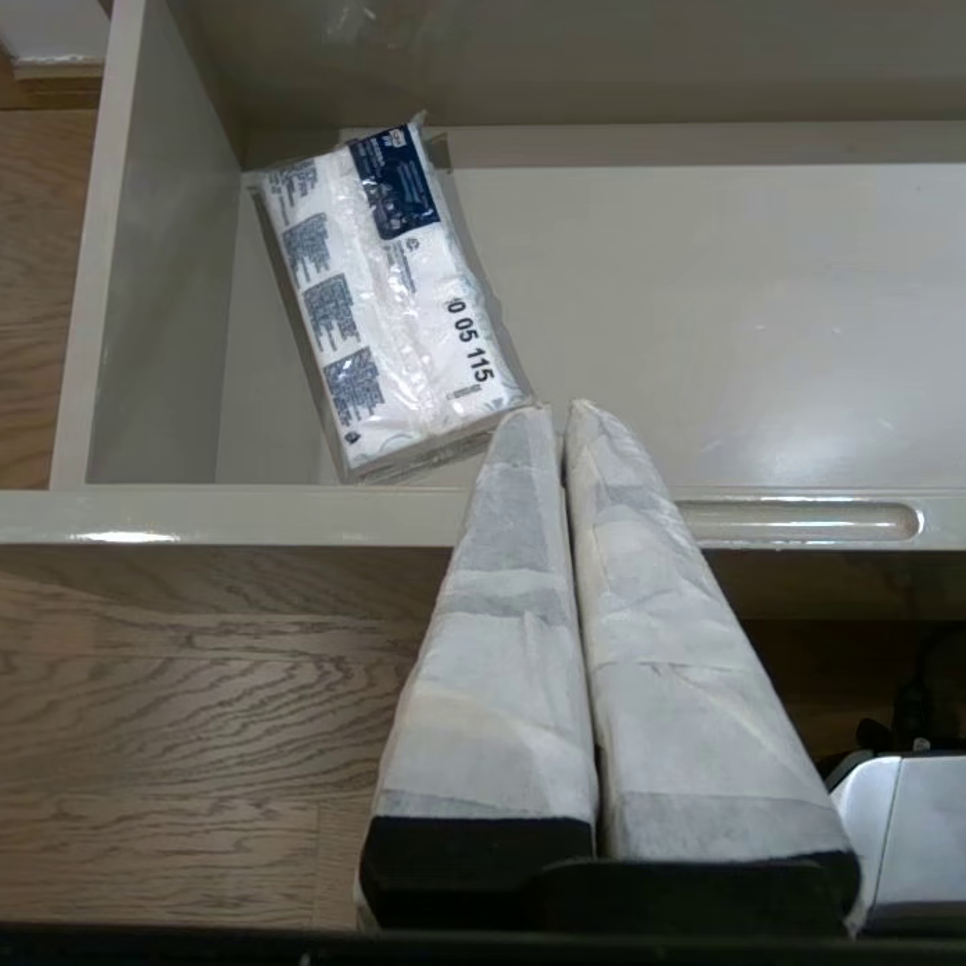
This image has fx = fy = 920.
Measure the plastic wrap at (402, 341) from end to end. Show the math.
Actual span ≈ 19.5 cm
Endpoints: (338, 148), (442, 460)
Span in pixels = √((442 - 338)² + (460 - 148)²) = 329 px
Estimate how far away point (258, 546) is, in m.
0.300
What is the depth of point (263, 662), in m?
0.883
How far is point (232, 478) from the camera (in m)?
0.514
